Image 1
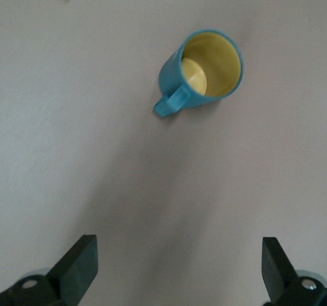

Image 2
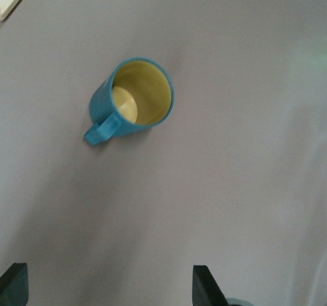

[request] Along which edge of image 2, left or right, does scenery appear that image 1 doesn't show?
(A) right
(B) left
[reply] A
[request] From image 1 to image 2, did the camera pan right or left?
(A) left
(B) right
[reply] B
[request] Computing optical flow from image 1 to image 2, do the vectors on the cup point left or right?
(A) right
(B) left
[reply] B
